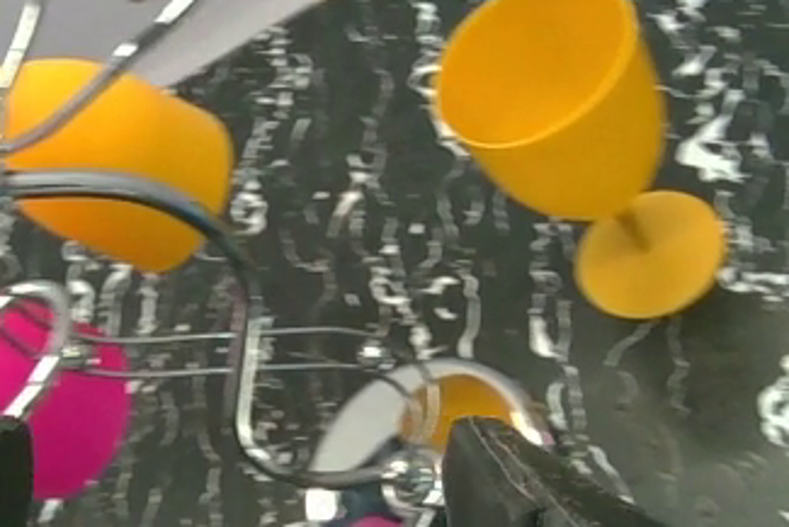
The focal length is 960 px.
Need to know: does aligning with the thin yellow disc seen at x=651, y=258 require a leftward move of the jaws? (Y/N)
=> N
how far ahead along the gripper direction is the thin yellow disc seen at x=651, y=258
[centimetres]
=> 25.3 centimeters along the approach axis.
